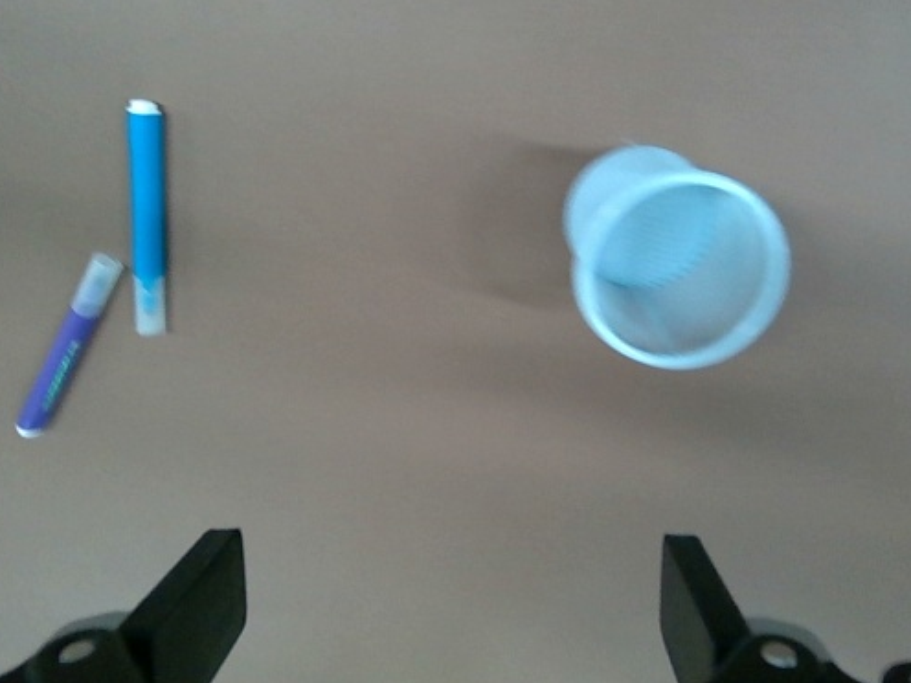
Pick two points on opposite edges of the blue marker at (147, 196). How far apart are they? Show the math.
Actual span ≈ 13.4 cm
Edge pixels: (143, 99), (154, 334)
Span in pixels = √((154 - 143)² + (334 - 99)²) = 235 px
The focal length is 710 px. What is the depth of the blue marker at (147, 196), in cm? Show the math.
Depth = focal length × actual span / span in pixels = 710 × 13.4 / 235 = 40.5 cm
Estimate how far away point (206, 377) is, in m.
0.431
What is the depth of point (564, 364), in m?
0.427
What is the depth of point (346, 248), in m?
0.403
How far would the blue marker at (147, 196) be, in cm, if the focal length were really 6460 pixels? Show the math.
Depth = focal length × actual span / span in pixels = 6460 × 13.4 / 235 = 368.4 cm
